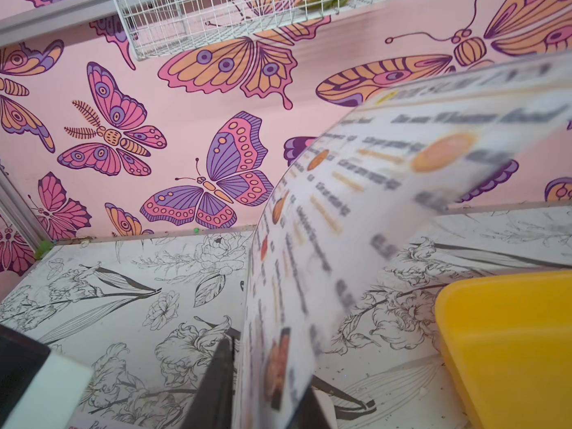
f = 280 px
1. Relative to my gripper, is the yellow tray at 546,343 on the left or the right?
right
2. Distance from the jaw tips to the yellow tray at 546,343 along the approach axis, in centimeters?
13.5
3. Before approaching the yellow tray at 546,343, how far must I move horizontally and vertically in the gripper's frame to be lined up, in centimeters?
right by 30.8 and down by 17.0
